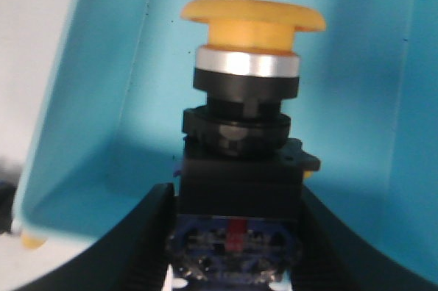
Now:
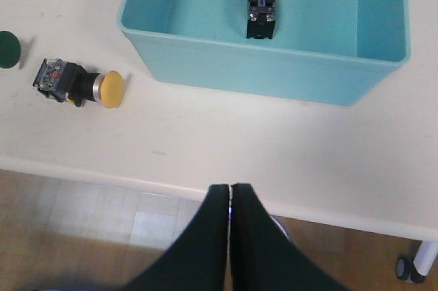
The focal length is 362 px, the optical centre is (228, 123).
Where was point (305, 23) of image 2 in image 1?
[320, 114]
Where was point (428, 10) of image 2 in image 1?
out of view
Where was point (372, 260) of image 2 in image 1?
hidden
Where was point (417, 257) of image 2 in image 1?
hidden
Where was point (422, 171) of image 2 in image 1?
out of view
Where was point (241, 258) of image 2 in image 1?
on the gripper
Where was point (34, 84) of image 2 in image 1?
out of view
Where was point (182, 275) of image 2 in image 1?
on the gripper
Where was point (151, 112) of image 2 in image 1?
hidden
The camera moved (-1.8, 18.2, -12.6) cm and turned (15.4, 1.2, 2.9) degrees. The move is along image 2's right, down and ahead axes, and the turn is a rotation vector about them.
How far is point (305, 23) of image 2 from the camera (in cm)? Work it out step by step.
In image 1: (320, 114)
Lens distortion: small
With the camera's turn undone = (320, 114) rotated by (-15.4, -1.2, -2.9) degrees = (316, 208)
Parallax in y = 208 - 23 = 185 px
Pixels from centre = 208 - 123 = 85 px
Depth = (focal length * move down - pixels from centre * move ahead) / parallax = (362 * 18.2 - 85 * (-12.6)) / 185 = (6588.4 - (-1071)) / 185 = 7659.4 / 185 = 41.4 cm
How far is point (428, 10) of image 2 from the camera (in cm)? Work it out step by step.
In image 1: out of view, so can't triangulate
Depth ~ 42.6 cm
